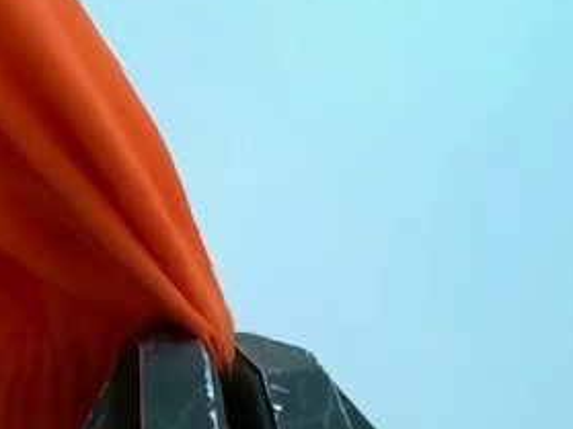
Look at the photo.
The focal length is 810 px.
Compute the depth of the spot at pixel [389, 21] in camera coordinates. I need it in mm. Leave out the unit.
542
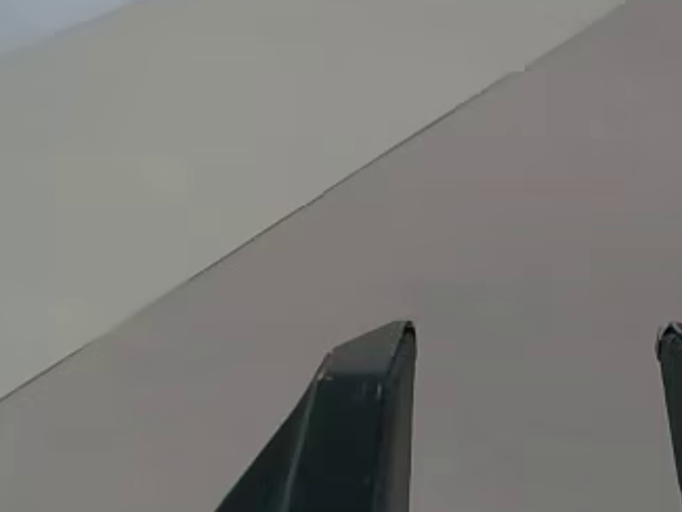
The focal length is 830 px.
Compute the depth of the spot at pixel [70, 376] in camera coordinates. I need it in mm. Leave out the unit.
365
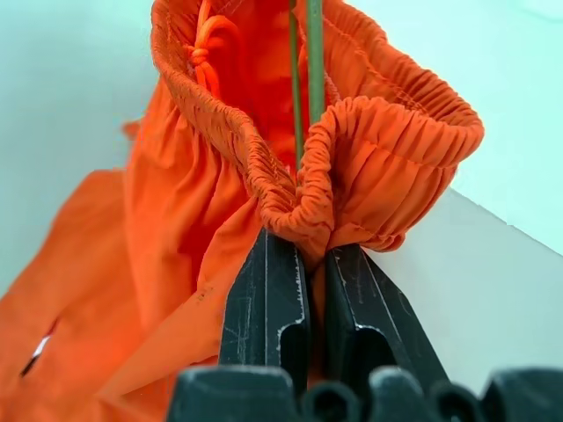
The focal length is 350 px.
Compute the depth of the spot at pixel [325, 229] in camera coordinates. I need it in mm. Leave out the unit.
69
